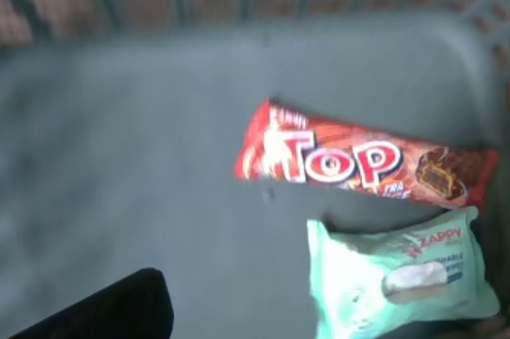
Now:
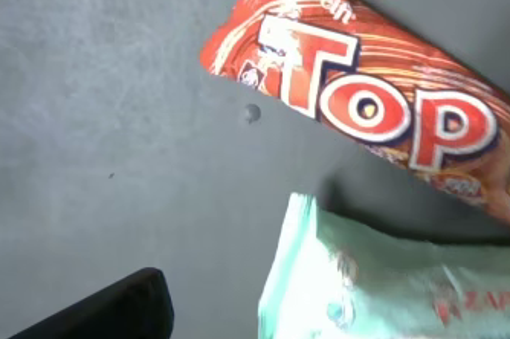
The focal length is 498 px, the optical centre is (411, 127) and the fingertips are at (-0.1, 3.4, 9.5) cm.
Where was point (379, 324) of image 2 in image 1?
[380, 269]
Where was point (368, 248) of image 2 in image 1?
[359, 239]
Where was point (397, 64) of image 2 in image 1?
[337, 138]
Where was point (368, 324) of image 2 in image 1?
[374, 270]
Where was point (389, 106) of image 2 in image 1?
[341, 159]
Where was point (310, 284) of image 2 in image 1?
[335, 265]
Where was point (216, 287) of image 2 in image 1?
[280, 302]
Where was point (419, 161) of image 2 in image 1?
[367, 181]
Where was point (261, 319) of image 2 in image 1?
[315, 299]
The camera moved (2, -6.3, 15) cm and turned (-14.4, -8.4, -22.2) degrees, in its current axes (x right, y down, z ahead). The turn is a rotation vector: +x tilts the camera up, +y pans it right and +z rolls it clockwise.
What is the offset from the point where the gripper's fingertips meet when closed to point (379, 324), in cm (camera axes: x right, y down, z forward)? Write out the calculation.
In image 1: (380, 269)
Lens distortion: small
Without the rotation = (380, 269) rotated by (14.4, 8.4, 22.2) degrees = (426, 135)
Parallax in y = 135 − 324 = -189 px
Pixels from centre = 135 − 127 = 8 px
Depth = (focal length × move down − pixels from centre × move ahead) ÷ parallax = (498 × (-6.3) − 8 × 15) ÷ (-189) = (-3137.4 − 120) ÷ (-189) = -3257.4 ÷ (-189) = 17.2 cm
Right of the camera = (x − centre x) × depth ÷ focal length = (379 − 411) × 17.2 ÷ 498 = -1.1 cm
Down from the camera = (y − centre y) × depth ÷ focal length = (324 − 127) × 17.2 ÷ 498 = 6.8 cm
From the fingertips = (right, down, depth) − fingertips = (-1.1, 6.8, 17.2) − (-0.1, 3.4, 9.5) = (-1.0, 3.4, 7.7) cm
Is that point where the fingertips would close? no
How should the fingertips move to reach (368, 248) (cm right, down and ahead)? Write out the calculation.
In image 1: (359, 239)
Lens distortion: small
Without the rotation = (359, 239) rotated by (14.4, 8.4, 22.2) degrees = (417, 101)
Parallax in y = 101 − 248 = -147 px
Pixels from centre = 101 − 127 = -26 px
Depth = (focal length × move down − pixels from centre × move ahead) ÷ parallax = (498 × (-6.3) − (-26) × 15) ÷ (-147) = (-3137.4 − (-390)) ÷ (-147) = -2747.4 ÷ (-147) = 18.7 cm
Right of the camera = (x − centre x) × depth ÷ focal length = (368 − 411) × 18.7 ÷ 498 = -1.6 cm
Down from the camera = (y − centre y) × depth ÷ focal length = (248 − 127) × 18.7 ÷ 498 = 4.5 cm
From the fingertips = (right, down, depth) − fingertips = (-1.6, 4.5, 18.7) − (-0.1, 3.4, 9.5) = (-1.5, 1.1, 9.2) cm
Is that point where the fingertips would close? no
